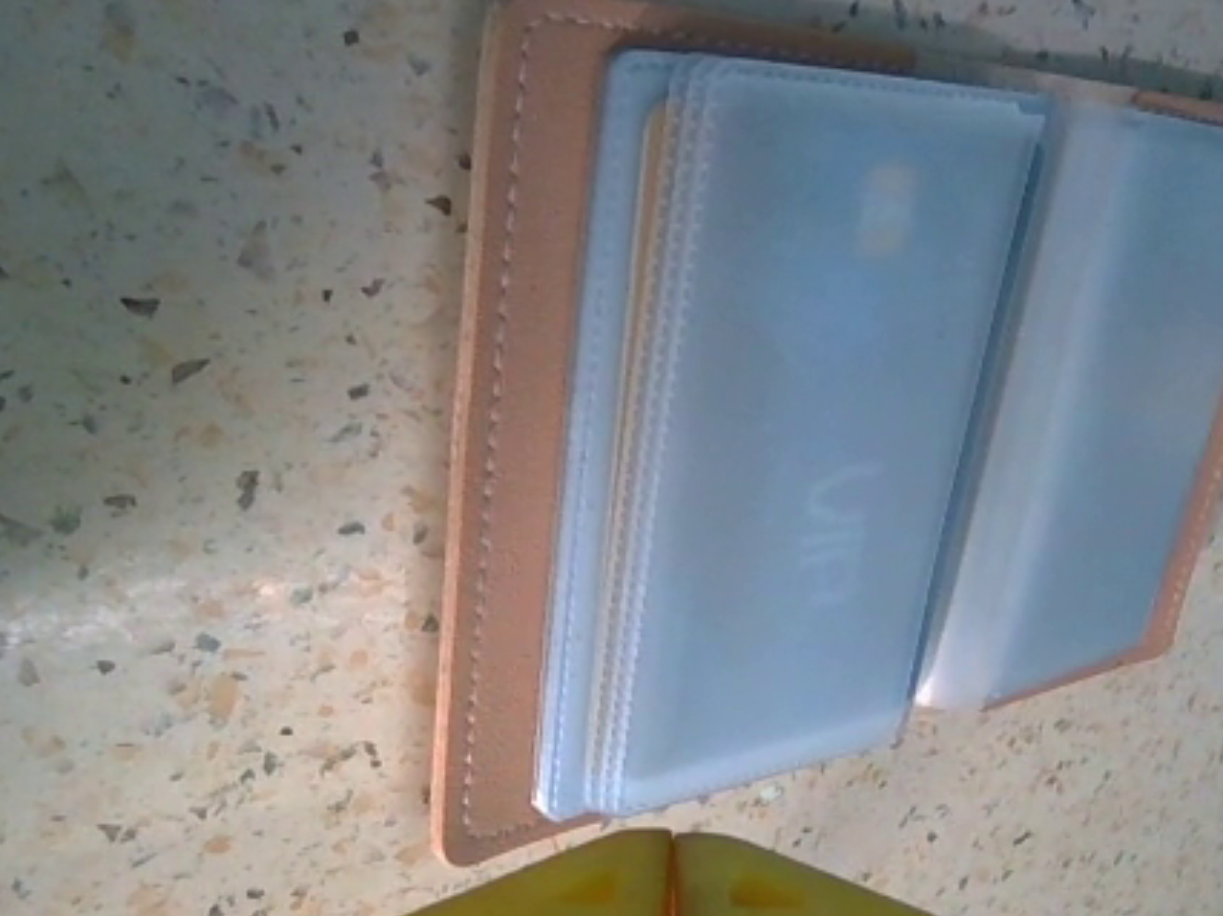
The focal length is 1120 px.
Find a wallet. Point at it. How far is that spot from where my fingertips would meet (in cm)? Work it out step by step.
Where the fingertips would meet: at (672, 891), depth: about 9.3 cm
Wallet: at (865, 351), depth: about 14.1 cm
Forward = object depth - fingertip depth = 14.1 - 9.3 = 4.8 cm
Right of the fingertips: about 2.5 cm
Down from the fingertips: about -5.0 cm
Distance = sqrt(forward^2 + right^2 + down^2) = sqrt(4.8^2 + 2.5^2 + (-5.0)^2) = 7.4 cm
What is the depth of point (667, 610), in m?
0.139
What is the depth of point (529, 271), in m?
0.118
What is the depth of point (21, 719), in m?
0.112
